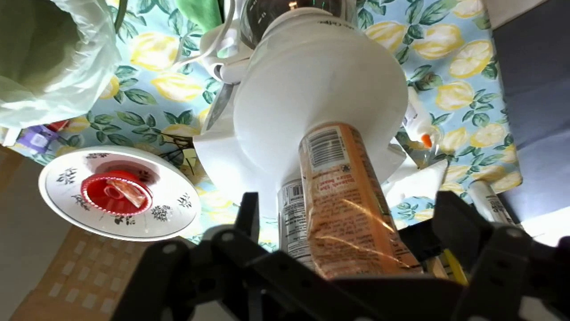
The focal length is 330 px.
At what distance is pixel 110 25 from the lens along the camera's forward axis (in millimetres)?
324

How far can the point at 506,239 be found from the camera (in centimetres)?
11.2

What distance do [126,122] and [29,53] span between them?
0.914 feet

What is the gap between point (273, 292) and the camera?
8.5cm

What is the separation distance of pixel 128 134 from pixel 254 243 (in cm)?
64.9

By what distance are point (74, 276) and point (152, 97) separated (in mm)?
732

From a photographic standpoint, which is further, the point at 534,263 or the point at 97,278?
the point at 97,278

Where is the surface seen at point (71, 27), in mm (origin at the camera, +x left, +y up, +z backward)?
(243, 153, -369)

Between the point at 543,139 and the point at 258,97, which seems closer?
the point at 258,97

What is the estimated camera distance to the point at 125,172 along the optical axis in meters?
0.710

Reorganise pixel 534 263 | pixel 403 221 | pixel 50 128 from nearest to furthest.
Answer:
pixel 534 263 → pixel 50 128 → pixel 403 221

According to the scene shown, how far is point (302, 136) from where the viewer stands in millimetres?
289

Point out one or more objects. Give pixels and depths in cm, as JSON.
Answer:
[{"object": "orange can", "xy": [338, 201], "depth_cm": 22.4}, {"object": "silver can", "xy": [291, 214], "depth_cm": 31.0}, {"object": "white bowl", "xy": [58, 201], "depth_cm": 72.3}]

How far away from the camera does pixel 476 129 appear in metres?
0.721

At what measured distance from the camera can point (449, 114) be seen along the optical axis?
2.262 ft

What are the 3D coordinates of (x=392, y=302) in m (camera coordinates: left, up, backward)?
(-0.028, -0.037, -0.086)

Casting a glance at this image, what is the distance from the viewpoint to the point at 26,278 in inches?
38.59

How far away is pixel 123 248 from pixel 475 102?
1.159 metres
